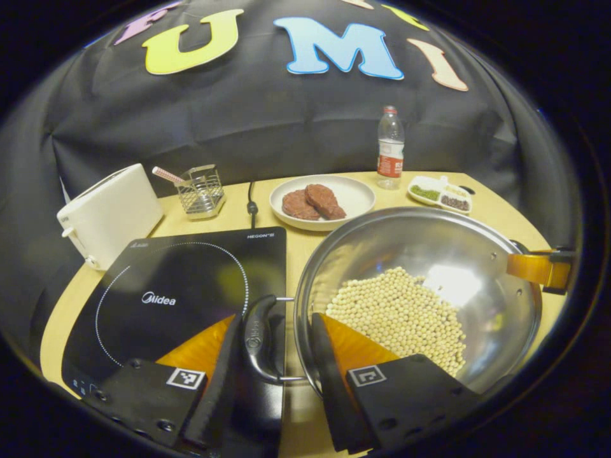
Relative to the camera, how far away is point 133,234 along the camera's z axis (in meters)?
0.313

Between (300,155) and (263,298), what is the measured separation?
513 millimetres

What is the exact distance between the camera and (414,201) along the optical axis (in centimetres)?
43.0

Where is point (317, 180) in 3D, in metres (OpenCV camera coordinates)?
(0.031, -0.134, 0.485)

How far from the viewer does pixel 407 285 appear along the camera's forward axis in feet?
0.735

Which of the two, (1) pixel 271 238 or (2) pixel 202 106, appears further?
(2) pixel 202 106

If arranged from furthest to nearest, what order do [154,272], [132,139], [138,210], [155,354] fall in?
[132,139] > [138,210] > [154,272] > [155,354]

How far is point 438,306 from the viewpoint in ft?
0.619

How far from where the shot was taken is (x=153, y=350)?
0.110m

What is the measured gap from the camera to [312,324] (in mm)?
130

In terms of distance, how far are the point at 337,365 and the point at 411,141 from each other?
2.161 feet

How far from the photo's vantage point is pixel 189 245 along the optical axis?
0.249 meters

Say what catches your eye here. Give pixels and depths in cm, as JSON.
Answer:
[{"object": "induction cooktop", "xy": [177, 292], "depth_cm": 17.7}, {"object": "wooden table", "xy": [305, 248], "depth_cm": 32.5}]

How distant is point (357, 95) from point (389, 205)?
37.4 centimetres

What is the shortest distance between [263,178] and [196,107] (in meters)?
0.324

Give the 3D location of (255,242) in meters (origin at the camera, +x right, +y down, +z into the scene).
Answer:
(-0.064, 0.019, 0.254)

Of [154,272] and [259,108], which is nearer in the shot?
[154,272]

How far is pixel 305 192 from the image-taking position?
431mm
